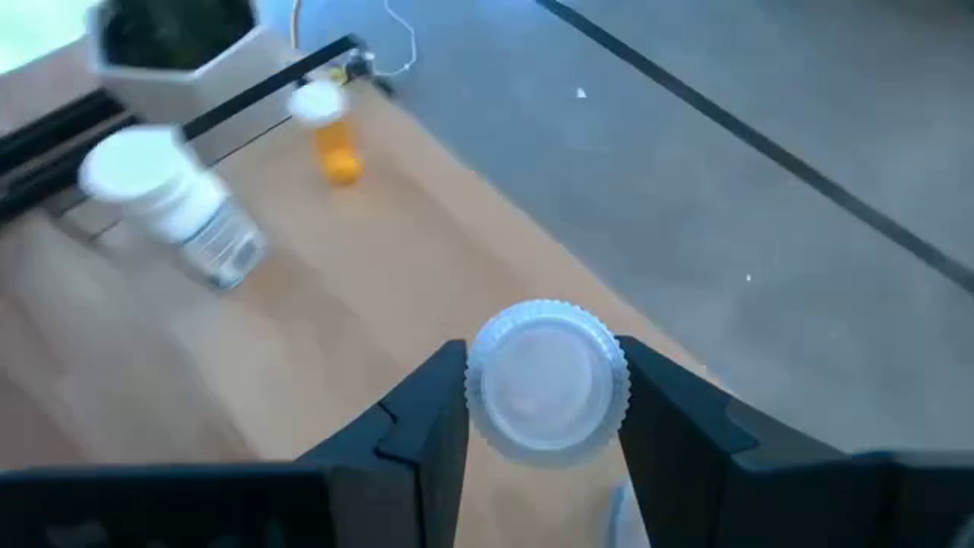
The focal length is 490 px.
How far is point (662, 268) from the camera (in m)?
1.429
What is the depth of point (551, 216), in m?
1.482
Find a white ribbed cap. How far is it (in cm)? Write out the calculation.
Position in the image: (545, 363)
Edges: (547, 300), (547, 465)
Size in the image = 465 - 300 = 165 px
Real size ~ 3.0 cm
Distance from the camera = focal length * real size / size in the image = 490 * 3.0 / 165 = 8.9 cm
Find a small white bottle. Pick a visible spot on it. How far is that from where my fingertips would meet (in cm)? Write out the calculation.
Where the fingertips would meet: pixel (546, 359), depth ~ 10.9 cm
Small white bottle: pixel (143, 175), depth ~ 20.9 cm
Forward = object depth - fingertip depth = 20.9 - 10.9 = 10.0 cm
Right of the fingertips ~ -16.2 cm
Down from the fingertips ~ -6.1 cm
Straight-line distance = sqrt(forward**2 + right**2 + down**2) = sqrt(10.0**2 + (-16.2)**2 + (-6.1)**2) = 20.0 cm
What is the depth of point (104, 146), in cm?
21.1
